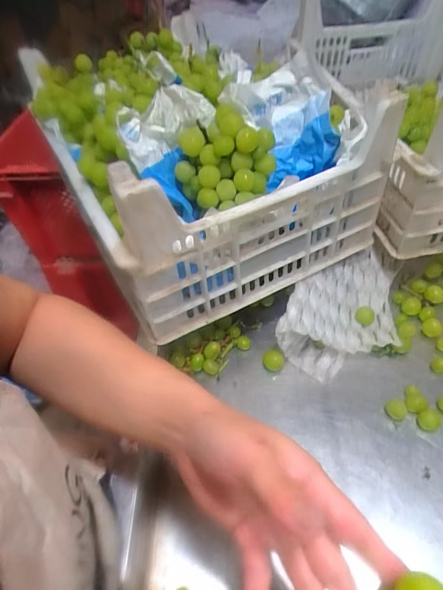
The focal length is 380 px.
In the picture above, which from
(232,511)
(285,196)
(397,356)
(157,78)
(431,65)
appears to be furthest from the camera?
(431,65)

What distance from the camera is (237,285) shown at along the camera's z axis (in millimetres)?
515

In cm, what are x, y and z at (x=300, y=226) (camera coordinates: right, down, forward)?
(10.7, -9.2, 51.2)

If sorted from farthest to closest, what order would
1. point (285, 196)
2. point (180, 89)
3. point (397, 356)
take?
point (397, 356) → point (180, 89) → point (285, 196)

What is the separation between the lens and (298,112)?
57.2cm

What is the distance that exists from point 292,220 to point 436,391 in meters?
0.305

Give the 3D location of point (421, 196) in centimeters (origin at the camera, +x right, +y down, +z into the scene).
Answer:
(26.1, -12.8, 49.9)

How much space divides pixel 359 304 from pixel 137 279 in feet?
1.161

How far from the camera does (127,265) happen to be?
418 millimetres

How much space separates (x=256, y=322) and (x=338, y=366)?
145 mm

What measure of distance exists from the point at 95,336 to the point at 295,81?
47.5cm

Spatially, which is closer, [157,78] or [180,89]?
[180,89]

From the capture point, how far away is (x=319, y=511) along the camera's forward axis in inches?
8.15

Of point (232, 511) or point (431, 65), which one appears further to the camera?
point (431, 65)

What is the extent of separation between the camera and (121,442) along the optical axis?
1.386 ft

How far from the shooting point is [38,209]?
105.6 centimetres

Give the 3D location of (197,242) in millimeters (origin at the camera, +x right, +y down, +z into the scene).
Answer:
(-27, -60, 438)

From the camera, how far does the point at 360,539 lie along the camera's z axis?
208 mm

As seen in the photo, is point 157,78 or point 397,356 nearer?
point 397,356

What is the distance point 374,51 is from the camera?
946 millimetres

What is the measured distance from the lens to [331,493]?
209mm

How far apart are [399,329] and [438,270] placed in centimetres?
14.8

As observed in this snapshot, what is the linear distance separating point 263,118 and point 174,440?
1.589 ft
